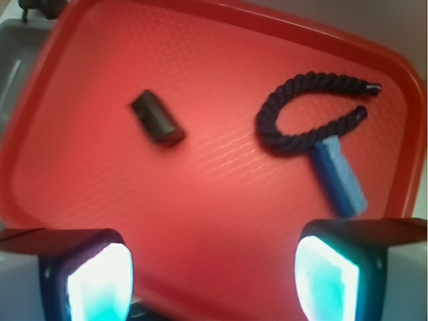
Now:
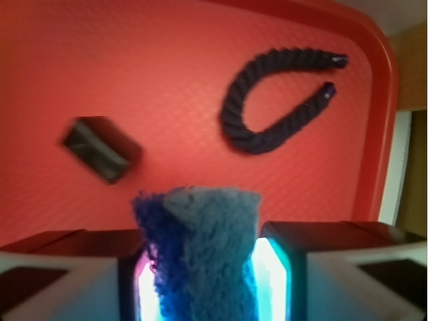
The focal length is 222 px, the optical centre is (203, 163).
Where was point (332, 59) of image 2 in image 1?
[366, 86]
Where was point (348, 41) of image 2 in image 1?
[385, 77]
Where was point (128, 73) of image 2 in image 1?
[190, 75]
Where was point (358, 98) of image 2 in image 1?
[391, 128]
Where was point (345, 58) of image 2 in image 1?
[378, 87]
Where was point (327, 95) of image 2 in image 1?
[358, 117]
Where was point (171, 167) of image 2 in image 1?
[206, 153]
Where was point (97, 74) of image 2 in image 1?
[167, 72]
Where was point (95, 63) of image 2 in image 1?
[168, 64]
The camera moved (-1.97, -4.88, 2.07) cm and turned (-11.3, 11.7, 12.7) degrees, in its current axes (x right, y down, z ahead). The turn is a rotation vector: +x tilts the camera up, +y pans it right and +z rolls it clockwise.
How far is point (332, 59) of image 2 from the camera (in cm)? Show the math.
In image 1: (366, 86)
Lens distortion: too large to triangulate
Depth by eye ≈ 16.9 cm
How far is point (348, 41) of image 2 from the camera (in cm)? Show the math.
In image 1: (385, 77)
Lens distortion: too large to triangulate
Depth by eye ≈ 18.5 cm
